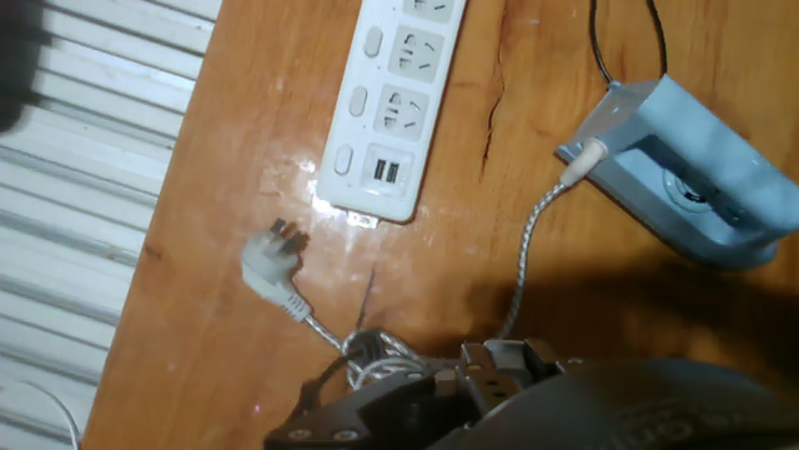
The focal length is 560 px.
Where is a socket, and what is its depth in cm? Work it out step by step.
Position in the image: (415, 60)
Edge pixels: (410, 78), (422, 30)
Size in the image = √((422 − 410)² + (78 − 30)²) = 49 px
Physical size ≈ 3.2 cm
Depth = focal length × physical size / size in the image = 560 × 3.2 / 49 = 36.6 cm
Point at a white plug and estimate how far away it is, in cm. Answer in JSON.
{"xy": [270, 260], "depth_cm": 35.7}
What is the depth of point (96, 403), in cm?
38.2
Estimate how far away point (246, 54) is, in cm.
39.6
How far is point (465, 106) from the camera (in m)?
0.39
